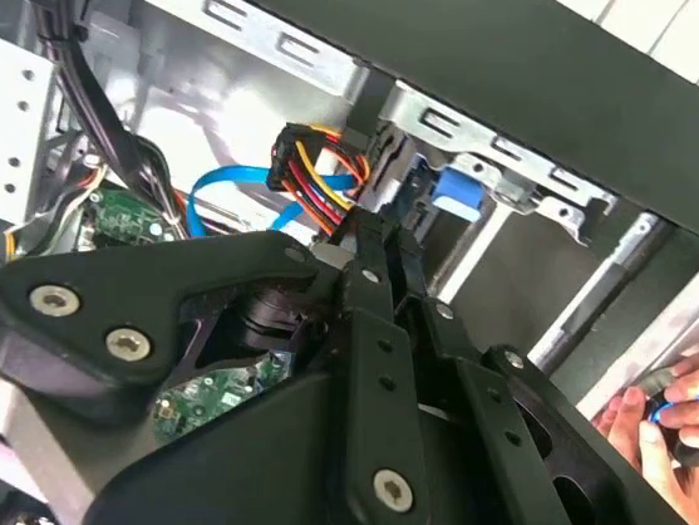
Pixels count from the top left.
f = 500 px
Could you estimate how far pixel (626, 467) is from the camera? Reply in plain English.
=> 94 mm or so.
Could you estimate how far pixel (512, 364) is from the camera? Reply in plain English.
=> 117 mm or so.
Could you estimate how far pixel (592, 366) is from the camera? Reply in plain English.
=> 186 mm or so.
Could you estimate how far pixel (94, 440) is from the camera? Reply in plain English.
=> 64 mm or so.
